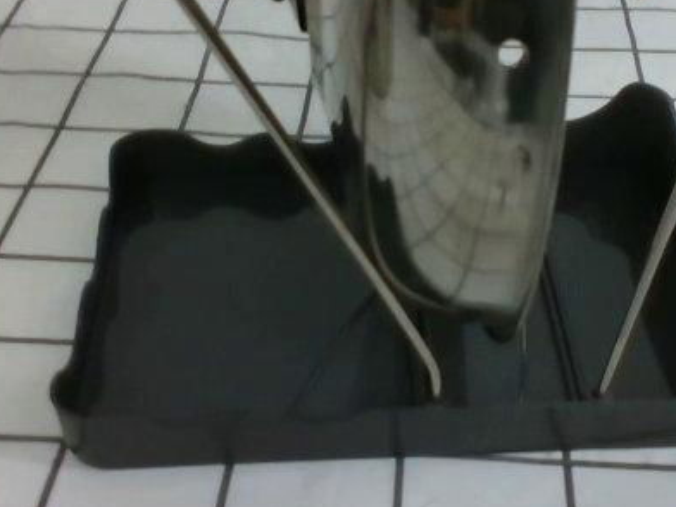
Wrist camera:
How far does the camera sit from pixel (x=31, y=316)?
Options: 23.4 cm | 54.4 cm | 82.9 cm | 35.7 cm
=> 35.7 cm
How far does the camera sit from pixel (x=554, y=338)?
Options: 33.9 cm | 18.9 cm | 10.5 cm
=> 33.9 cm
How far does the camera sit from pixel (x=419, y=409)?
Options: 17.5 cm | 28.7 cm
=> 28.7 cm
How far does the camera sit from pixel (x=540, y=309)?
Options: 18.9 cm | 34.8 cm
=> 34.8 cm
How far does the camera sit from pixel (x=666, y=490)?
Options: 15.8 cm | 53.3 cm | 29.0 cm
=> 29.0 cm
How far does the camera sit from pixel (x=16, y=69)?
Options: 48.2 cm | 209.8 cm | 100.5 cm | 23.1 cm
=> 48.2 cm
